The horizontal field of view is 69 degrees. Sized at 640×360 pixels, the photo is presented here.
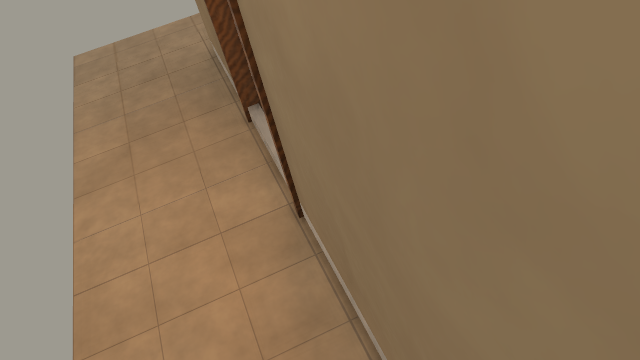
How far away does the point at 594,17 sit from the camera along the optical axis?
226mm

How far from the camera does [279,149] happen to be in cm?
163.0

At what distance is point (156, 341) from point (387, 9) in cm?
148.6

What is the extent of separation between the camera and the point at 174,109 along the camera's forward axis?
265.0cm

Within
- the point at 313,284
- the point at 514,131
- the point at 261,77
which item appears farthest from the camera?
the point at 313,284

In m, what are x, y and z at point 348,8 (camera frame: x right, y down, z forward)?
(0.032, -0.191, 0.524)

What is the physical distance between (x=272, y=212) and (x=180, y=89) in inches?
50.15

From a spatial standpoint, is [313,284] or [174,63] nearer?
[313,284]

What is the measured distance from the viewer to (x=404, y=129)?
511mm

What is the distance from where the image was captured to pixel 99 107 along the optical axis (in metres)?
2.83

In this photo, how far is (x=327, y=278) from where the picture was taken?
1.65 meters

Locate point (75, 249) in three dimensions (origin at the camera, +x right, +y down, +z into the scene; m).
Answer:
(-1.031, 0.293, 1.983)

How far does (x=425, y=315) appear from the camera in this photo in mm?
737

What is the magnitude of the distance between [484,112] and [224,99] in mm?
2405

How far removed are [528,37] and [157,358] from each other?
1.58 m

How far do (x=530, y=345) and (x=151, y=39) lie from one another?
3497 mm

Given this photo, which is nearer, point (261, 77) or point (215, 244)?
point (261, 77)

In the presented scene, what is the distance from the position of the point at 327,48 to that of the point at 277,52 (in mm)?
389

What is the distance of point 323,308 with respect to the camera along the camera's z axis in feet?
5.13

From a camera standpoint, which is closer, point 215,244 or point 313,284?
point 313,284

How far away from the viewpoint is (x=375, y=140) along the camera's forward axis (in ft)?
2.04

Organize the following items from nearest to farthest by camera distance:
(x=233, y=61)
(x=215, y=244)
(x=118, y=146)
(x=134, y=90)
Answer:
(x=215, y=244) < (x=233, y=61) < (x=118, y=146) < (x=134, y=90)

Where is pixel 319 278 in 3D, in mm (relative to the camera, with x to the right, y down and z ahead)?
(-2, 346, 1651)
